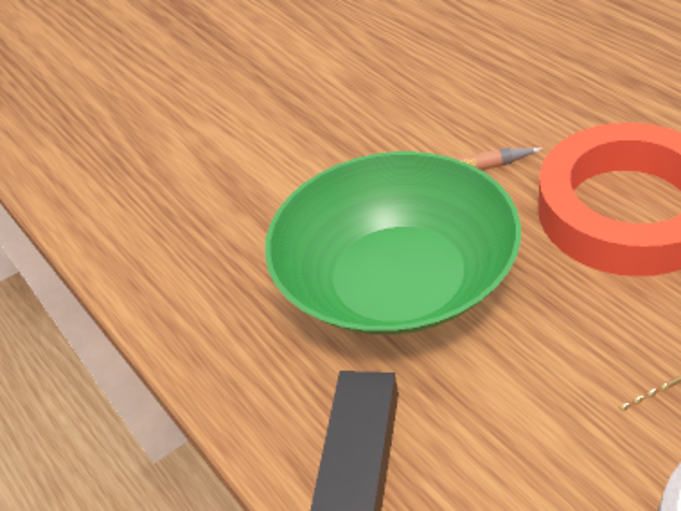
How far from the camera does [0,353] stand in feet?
4.704

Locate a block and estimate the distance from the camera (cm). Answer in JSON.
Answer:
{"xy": [356, 456], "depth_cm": 34.3}

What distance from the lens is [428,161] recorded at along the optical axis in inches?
18.24

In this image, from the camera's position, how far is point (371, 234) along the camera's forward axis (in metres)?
0.468

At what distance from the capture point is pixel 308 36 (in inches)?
25.58

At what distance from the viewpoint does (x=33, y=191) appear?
0.552m

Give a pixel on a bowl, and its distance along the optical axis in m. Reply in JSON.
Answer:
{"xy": [392, 242], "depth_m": 0.461}

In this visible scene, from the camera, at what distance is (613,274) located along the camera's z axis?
0.421 meters

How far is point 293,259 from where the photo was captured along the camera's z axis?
43.9 cm

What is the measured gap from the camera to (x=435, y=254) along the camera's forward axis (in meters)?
0.448
